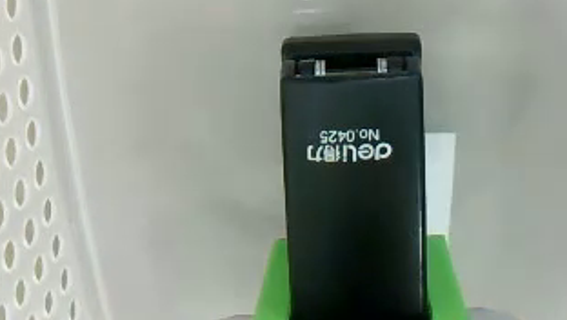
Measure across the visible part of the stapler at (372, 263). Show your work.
Physical size ≈ 2.6 cm
Edge pixels: (287, 267), (427, 262)
Size in the image = √((427 − 287)² + (267 − 262)²) = 140 px
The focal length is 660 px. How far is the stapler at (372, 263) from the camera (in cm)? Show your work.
Distance = focal length × physical size / size in the image = 660 × 2.6 / 140 = 12.3 cm
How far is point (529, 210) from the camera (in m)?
0.189
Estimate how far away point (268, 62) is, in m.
0.174
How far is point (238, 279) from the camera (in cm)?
19.7
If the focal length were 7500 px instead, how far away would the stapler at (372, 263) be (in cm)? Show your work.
Distance = focal length × physical size / size in the image = 7500 × 2.6 / 140 = 139.3 cm
